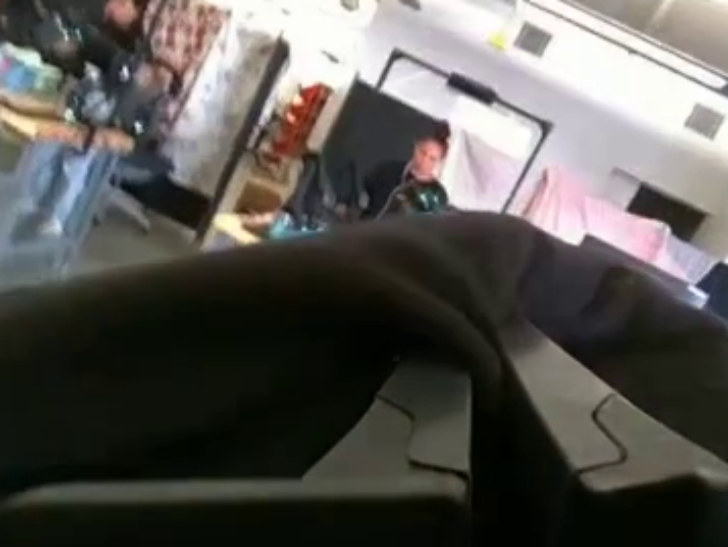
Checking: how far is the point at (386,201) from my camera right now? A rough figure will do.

From the lens, the point at (386,201) is about 292 centimeters away.

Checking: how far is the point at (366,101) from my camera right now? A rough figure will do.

From the lens, the point at (366,101) is about 318 centimeters away.

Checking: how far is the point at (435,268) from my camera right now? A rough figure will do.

From the lens, the point at (435,268) is about 10 centimeters away.

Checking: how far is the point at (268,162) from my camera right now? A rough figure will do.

From the lens, the point at (268,162) is about 431 centimeters away.

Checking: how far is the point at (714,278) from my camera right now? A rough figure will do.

From the lens, the point at (714,278) is about 431 centimeters away.

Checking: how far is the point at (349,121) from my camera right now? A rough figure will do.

From the lens, the point at (349,121) is about 319 centimeters away.

